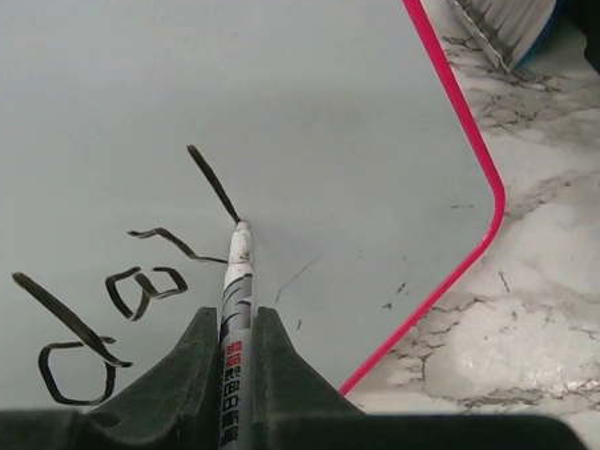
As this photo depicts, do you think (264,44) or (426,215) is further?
(426,215)

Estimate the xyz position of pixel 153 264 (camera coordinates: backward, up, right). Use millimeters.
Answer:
(-175, -13, -50)

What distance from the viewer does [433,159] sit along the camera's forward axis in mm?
213

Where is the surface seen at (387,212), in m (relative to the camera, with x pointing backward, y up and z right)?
(-0.214, 0.005, 0.035)

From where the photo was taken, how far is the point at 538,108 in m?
0.295

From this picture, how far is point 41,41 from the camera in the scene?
0.134 metres

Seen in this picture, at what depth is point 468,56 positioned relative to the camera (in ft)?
1.025

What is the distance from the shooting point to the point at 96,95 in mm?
146

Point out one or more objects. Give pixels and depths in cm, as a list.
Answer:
- marker [237, 284]: 15.2 cm

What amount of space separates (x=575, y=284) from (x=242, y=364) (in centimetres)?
21.0

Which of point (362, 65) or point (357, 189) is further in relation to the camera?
point (357, 189)

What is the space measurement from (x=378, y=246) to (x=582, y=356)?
0.390 feet

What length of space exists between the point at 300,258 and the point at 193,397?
0.119 metres

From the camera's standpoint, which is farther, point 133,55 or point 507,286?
point 507,286

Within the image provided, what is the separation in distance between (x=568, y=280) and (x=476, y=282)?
43 mm

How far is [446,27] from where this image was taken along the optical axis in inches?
12.65

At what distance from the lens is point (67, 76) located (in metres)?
0.140

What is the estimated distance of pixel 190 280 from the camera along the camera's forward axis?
184 mm
